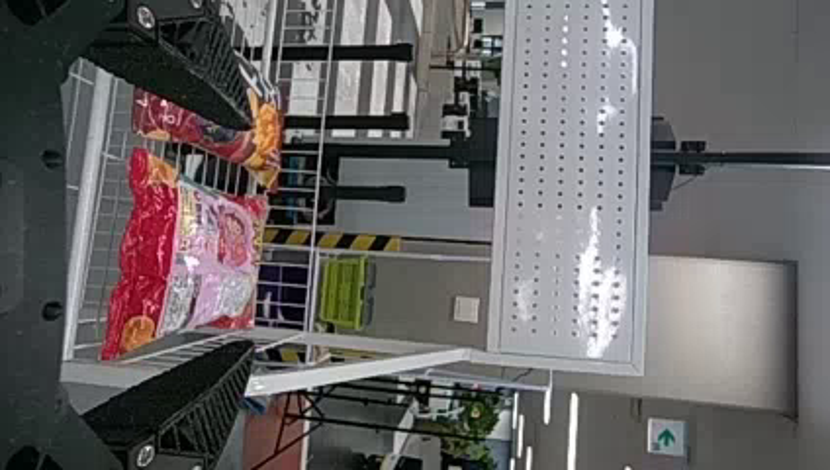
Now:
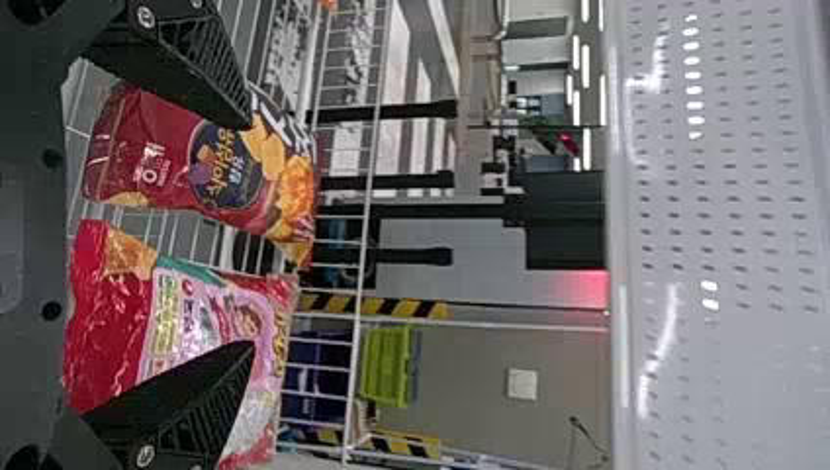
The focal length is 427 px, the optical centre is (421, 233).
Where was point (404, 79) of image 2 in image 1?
[364, 16]
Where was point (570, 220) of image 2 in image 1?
hidden
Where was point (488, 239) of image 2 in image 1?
[436, 179]
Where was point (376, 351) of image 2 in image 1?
[335, 280]
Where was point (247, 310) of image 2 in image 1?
[234, 216]
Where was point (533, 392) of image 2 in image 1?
[475, 317]
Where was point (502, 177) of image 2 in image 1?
[463, 120]
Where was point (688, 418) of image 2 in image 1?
[537, 293]
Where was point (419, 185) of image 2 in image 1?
[376, 126]
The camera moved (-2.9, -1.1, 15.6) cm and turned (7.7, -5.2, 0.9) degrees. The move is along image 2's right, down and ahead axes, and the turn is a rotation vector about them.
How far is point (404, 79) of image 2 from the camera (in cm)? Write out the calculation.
In image 1: (364, 16)
Lens distortion: small
With the camera's turn undone = (364, 16) rotated by (-7.7, 5.2, -0.9) degrees = (402, 86)
Disparity in y = 86 − 79 = 7 px, too small to triangulate
Depth ≈ 410.0 cm
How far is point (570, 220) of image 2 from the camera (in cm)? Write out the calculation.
In image 1: hidden, so can't triangulate
Depth ≈ 136.5 cm
